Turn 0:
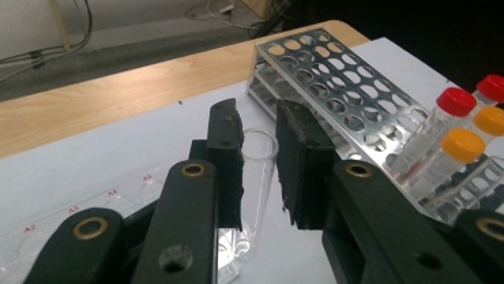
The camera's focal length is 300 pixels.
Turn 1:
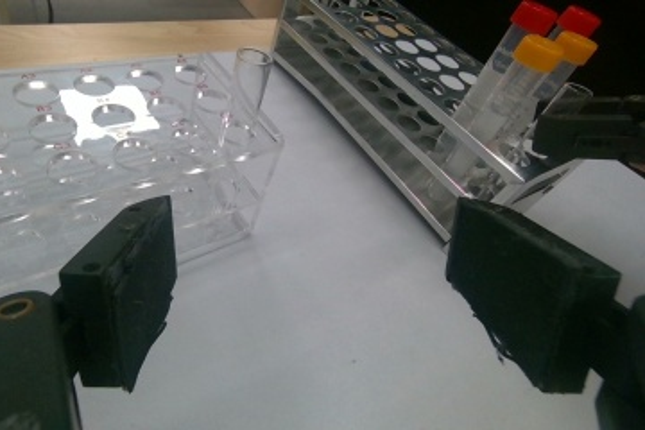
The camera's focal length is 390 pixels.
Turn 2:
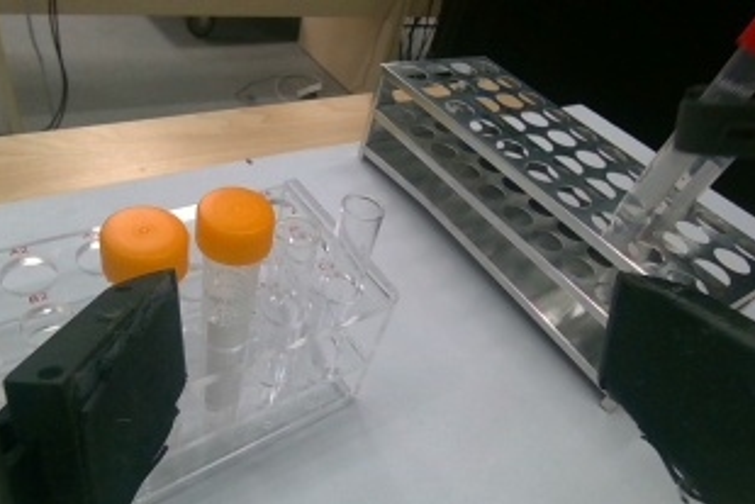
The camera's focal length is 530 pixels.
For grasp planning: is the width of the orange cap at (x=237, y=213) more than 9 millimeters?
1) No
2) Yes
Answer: 2
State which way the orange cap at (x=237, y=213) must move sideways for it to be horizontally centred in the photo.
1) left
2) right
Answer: 2
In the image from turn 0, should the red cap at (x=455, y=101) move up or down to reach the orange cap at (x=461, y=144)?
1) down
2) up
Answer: 1
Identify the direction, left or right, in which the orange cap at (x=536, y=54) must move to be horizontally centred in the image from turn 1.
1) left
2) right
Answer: 1
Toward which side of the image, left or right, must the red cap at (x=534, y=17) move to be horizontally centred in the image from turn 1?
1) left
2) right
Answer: 1
